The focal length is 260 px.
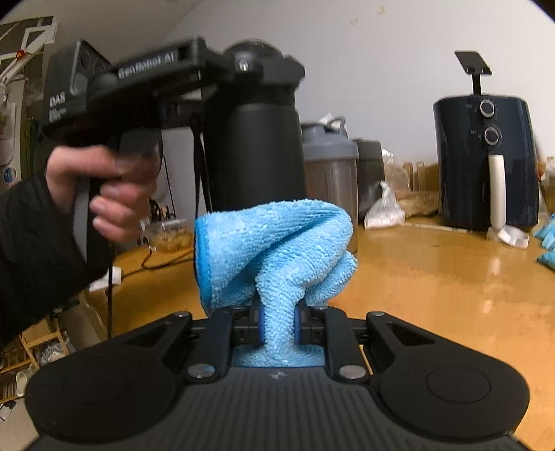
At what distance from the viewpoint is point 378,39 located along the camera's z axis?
2.516 feet

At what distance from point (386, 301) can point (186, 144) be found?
72.61 inches

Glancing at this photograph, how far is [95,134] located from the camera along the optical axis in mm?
150

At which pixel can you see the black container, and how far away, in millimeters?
(252, 153), 158 millimeters

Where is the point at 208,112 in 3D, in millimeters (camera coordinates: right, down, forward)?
(-46, -84, 160)

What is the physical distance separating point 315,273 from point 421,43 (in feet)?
3.539

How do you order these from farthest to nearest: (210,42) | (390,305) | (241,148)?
(210,42) > (390,305) > (241,148)

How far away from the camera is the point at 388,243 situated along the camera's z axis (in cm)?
45.0

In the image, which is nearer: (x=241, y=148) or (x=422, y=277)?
(x=241, y=148)

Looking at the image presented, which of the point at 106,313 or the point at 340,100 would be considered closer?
the point at 106,313

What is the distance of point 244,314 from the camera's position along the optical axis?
0.323 ft

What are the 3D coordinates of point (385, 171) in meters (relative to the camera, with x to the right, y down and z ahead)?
(0.348, -0.197, 0.745)

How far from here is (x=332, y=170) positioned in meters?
0.338

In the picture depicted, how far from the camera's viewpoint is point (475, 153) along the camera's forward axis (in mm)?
381

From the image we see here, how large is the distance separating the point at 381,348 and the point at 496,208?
457mm

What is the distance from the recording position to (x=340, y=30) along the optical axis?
85.0 centimetres

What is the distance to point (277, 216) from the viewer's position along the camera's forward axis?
0.111 metres

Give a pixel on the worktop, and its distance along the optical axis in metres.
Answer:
(434, 278), 0.282 metres

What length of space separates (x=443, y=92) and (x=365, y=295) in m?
0.882

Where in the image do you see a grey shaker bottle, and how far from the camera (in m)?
[330,167], 0.336 m

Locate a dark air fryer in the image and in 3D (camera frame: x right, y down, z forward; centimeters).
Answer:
(486, 160), at (41.4, -14.5, 36.4)

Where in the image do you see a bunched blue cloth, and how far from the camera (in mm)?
(278,253), 113 mm
